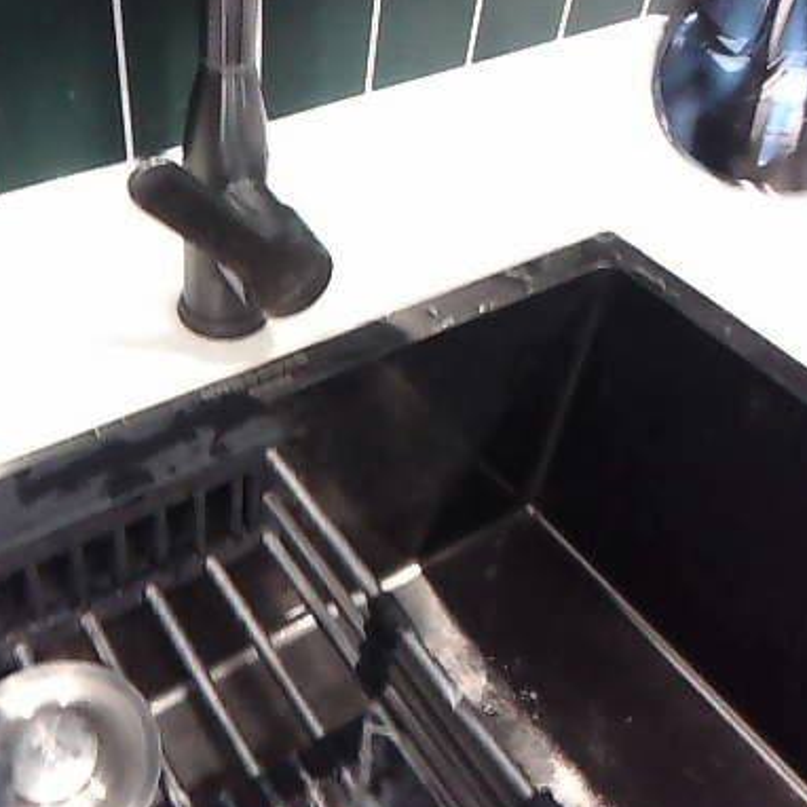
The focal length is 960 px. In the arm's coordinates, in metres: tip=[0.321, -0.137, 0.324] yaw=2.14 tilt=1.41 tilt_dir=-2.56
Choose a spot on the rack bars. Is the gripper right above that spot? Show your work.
Rack bars: pixel (199, 672)
Spot straight below the gripper: below the image
Error right in the image ≈ -0.035 m
Error up in the image ≈ 0.196 m
Image right, in the arm's axes = (cos(yaw), sin(yaw)) = (cos(2.14), sin(2.14)) = (-0.539, 0.842)
Image up, in the arm's axes = (-sin(yaw), cos(yaw)) = (-0.842, -0.539)
Move = error right × image right + error up × image up = -0.035 × (-0.539, 0.842) + 0.196 × (-0.842, -0.539) = (-0.146, -0.135) m
Goal = tip + move = (0.321, -0.137) + (-0.146, -0.135) = (0.175, -0.272) m
Length of the move = √((-0.146)² + (-0.135)²) = 0.199 m
Lined up (within 0.02 m)? 0.199 ≥ 0.02, so no
